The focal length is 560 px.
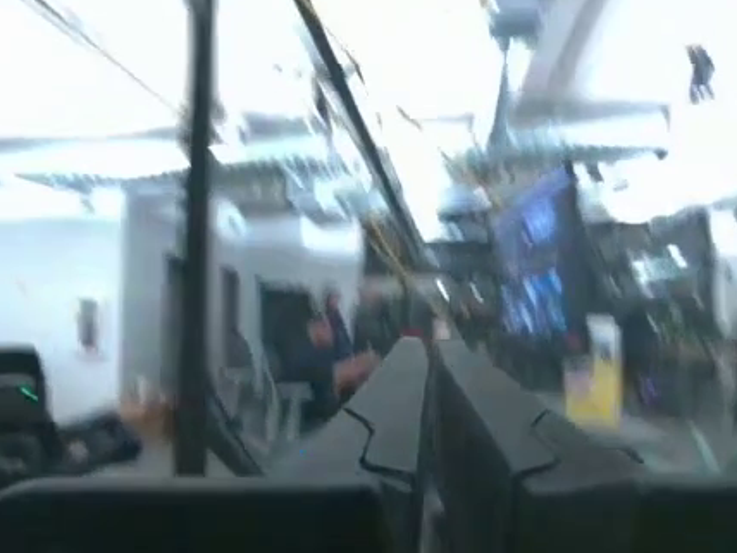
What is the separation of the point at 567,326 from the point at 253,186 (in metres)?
3.269

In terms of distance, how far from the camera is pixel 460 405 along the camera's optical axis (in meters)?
0.084

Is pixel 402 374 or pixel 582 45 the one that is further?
pixel 582 45

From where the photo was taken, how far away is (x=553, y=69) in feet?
11.367

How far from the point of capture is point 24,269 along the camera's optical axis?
414.9 centimetres

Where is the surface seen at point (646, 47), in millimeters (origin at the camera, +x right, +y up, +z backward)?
(1701, 1399, -3338)

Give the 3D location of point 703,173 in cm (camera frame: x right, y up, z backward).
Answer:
(250.5, 77.2, -409.3)

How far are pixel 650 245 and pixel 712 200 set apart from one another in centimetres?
53.7

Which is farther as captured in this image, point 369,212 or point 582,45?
point 369,212

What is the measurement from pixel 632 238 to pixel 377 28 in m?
2.498

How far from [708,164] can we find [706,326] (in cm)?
120.8

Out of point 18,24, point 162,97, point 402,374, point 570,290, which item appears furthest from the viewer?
point 162,97

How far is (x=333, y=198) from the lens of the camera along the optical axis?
13.423 ft

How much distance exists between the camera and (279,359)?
12.692 ft

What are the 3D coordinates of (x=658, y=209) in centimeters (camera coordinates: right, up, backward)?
(219.2, 50.7, -415.1)

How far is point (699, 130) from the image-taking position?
392.8 cm

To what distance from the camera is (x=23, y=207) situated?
4.161 m

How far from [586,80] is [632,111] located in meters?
0.521

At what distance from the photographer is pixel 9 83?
11.261ft

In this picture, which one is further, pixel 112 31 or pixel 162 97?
pixel 162 97

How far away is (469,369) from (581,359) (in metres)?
1.137

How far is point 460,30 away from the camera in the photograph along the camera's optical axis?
3160 mm

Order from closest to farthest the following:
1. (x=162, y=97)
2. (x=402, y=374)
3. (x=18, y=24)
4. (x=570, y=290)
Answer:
(x=402, y=374) < (x=570, y=290) < (x=18, y=24) < (x=162, y=97)
